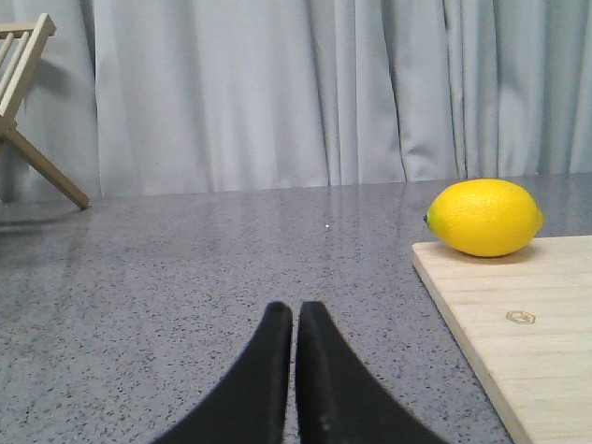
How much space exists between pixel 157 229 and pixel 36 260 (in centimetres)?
13.5

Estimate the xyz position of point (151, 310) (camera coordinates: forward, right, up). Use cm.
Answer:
(38.1, -11.7, -7.2)

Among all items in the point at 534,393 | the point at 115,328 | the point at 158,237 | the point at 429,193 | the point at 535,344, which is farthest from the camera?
the point at 429,193

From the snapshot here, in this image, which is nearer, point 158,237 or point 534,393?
point 534,393

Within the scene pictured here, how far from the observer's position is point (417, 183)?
28.45 inches

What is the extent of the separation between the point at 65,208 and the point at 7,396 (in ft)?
1.569

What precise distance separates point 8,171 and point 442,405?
76.3 centimetres

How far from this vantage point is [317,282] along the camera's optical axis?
412mm

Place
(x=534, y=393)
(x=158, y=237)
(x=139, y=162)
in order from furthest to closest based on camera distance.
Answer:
(x=139, y=162) > (x=158, y=237) > (x=534, y=393)

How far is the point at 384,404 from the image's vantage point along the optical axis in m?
0.073

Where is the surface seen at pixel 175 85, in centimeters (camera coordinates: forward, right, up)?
(70.6, -18.6, 21.1)

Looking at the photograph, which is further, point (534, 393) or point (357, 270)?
point (357, 270)

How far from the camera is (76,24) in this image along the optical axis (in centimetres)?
68.4

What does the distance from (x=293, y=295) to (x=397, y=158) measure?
426 millimetres

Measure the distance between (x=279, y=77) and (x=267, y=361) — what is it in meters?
0.659

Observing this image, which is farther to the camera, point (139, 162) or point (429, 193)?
point (139, 162)

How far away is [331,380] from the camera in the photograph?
79 millimetres

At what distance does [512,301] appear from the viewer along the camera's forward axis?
1.056 ft

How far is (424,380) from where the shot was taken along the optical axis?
277 mm

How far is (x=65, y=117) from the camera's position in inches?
28.38

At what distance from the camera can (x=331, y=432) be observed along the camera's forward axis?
6.5cm

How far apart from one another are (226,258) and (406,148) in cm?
39.4

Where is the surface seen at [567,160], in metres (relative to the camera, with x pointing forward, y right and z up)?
(0.741, 0.434, 0.099)
